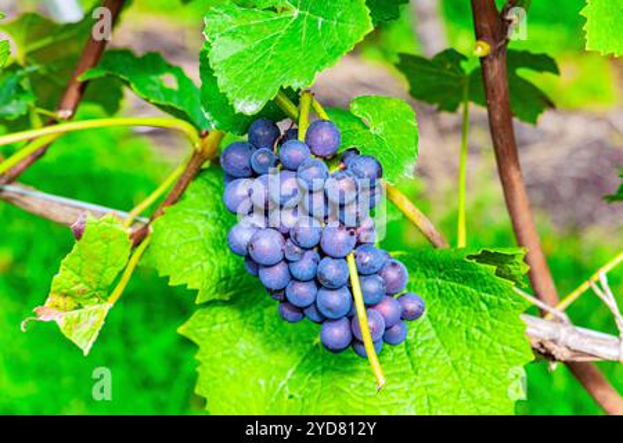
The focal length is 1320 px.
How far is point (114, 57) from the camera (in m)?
0.703
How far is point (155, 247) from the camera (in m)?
0.609
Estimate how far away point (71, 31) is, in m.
0.771
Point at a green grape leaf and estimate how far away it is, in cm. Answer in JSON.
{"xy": [344, 384], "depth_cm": 60.5}
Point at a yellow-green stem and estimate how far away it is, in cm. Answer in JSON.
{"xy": [463, 176], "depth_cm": 66.7}
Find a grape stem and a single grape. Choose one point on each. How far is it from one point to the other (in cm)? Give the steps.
Grape stem: at (364, 323), depth ≈ 50.9 cm
Single grape: at (323, 139), depth ≈ 51.0 cm
Difference across the image ≈ 7.3 cm
Depth difference = 51.0 - 50.9 = 0.1 cm
Distance = √(difference across the image² + depth difference²) = √(7.3² + 0.1²) = 7.3 cm
